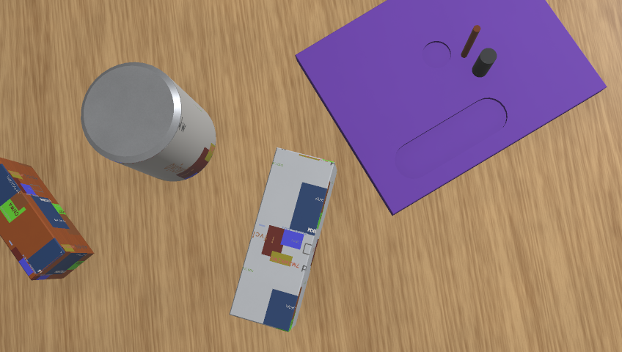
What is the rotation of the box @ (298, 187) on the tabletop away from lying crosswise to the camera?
75°
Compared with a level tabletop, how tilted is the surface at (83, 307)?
0°
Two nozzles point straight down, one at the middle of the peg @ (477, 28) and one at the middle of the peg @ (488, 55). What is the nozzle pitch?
2 centimetres
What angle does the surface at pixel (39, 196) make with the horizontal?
90°
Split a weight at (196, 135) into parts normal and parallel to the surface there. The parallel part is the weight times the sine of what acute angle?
90°
